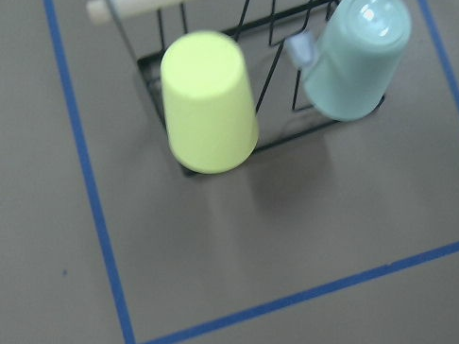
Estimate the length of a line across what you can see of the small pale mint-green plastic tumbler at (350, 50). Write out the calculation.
True size ~ 6.2 cm
Edge pixels: (321, 36), (393, 71)
Size in pixels = sqrt((393 - 321)**2 + (71 - 36)**2) = 80 px
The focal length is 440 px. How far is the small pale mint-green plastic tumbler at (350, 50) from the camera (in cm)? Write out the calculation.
Distance = focal length * true size / size in pixels = 440 * 6.2 / 80 = 34.1 cm
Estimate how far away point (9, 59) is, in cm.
46.0
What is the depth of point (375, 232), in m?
0.46
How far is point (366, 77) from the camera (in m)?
0.34
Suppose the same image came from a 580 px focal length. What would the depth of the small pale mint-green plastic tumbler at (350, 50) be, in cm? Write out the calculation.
Distance = focal length * true size / size in pixels = 580 * 6.2 / 80 = 45.0 cm
